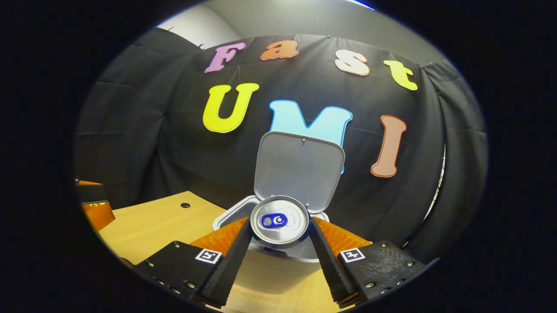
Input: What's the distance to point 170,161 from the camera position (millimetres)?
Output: about 740 mm
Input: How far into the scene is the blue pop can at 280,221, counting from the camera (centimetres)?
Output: about 12.6 cm
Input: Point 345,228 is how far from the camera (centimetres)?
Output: about 54.6 cm
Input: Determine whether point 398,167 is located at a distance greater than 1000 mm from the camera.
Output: no
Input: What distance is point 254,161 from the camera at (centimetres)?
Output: about 59.6 cm
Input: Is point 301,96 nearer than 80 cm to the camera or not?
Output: yes
